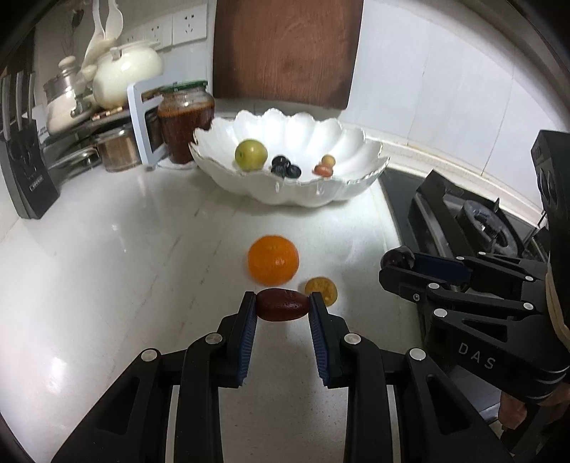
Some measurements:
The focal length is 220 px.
How long would a straight line from the dark red oblong date at 282,305 to the white scalloped bowl at 342,142 be? Approximately 348 mm.
The dark red oblong date at 282,305 or the green fruit at 251,155, which one's closer? The dark red oblong date, it seems.
How far off is the white scalloped bowl at 342,142 from whoever took this picture? 363 mm from the camera.
Measured from the camera, is point 202,236 farther than point 253,82? nope
Let me check the distance from point 399,120 to the green fruit at 251,155. Around 327 mm, point to point.
Say whether point 171,350 sits closer to the lens than point 399,120 does. yep
